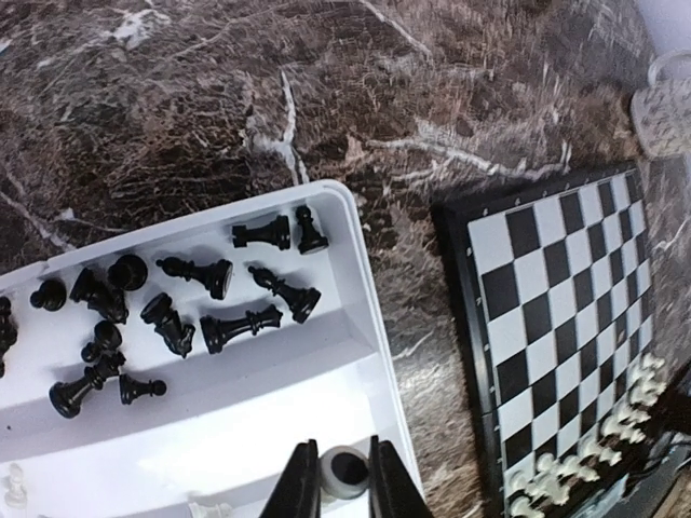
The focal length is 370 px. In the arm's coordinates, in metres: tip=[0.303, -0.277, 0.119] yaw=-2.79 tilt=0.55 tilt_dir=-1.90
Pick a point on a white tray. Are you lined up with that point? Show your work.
White tray: pixel (214, 441)
Where the gripper would land: (283, 377)
Gap right in the image ~ -0.036 m
Gap up in the image ~ -0.043 m
Image right, in the arm's axes = (cos(yaw), sin(yaw)) = (cos(-2.79), sin(-2.79)) = (-0.939, -0.344)
Image up, in the arm's axes = (-sin(yaw), cos(yaw)) = (0.344, -0.939)
Move = gap right * image right + gap up * image up = -0.036 * (-0.939, -0.344) + (-0.043) * (0.344, -0.939) = (0.019, 0.053) m
Target = tip + move = (0.303, -0.277) + (0.019, 0.053) = (0.322, -0.224) m
Length of the move = sqrt(0.019**2 + 0.053**2) = 0.056 m
Lined up (within 0.02 m)? 0.056 >= 0.02, so no
